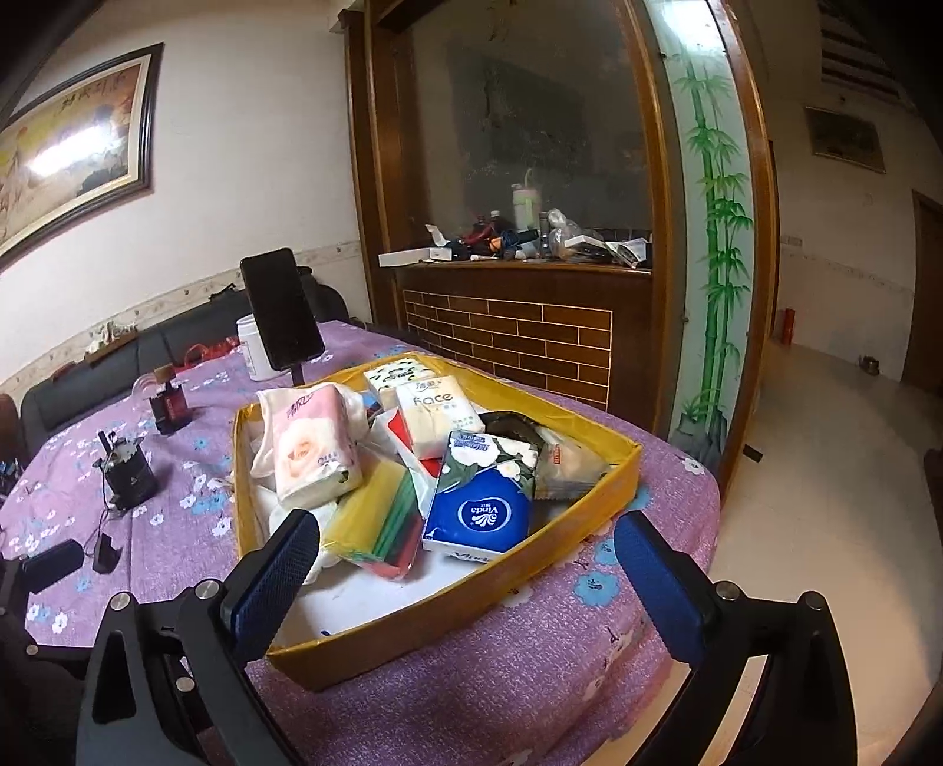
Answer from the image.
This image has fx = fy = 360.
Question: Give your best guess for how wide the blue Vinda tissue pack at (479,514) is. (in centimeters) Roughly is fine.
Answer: around 5 centimeters

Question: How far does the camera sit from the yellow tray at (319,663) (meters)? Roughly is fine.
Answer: around 0.11 meters

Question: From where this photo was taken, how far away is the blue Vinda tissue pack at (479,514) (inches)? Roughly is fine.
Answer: around 7 inches

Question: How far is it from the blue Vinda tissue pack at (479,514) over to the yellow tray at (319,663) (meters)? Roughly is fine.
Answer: around 0.11 meters

